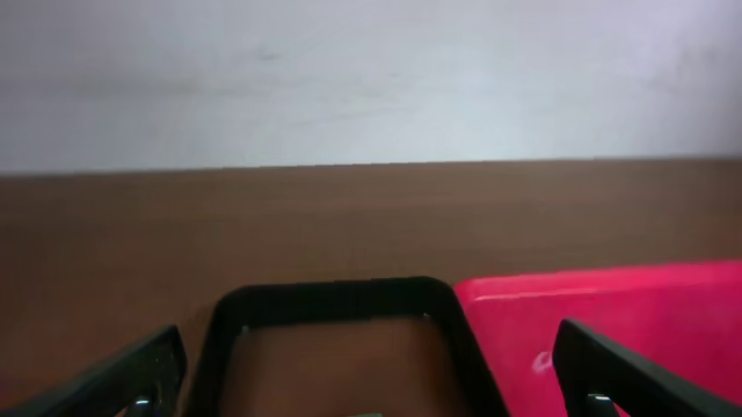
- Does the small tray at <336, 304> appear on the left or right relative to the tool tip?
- The answer is left.
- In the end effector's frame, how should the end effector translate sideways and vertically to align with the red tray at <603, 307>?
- The in-plane displacement from the gripper axis to the red tray at <603, 307> amounts to 220 mm right and 167 mm down.
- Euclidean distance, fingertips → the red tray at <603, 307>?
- The fingertips are 345 mm from the red tray at <603, 307>.
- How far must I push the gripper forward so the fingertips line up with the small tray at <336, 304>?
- The small tray at <336, 304>: 179 mm.
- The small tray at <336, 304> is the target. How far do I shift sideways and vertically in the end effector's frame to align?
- Aligning the claw with the small tray at <336, 304> in the end effector's frame takes 29 mm left and 139 mm down.
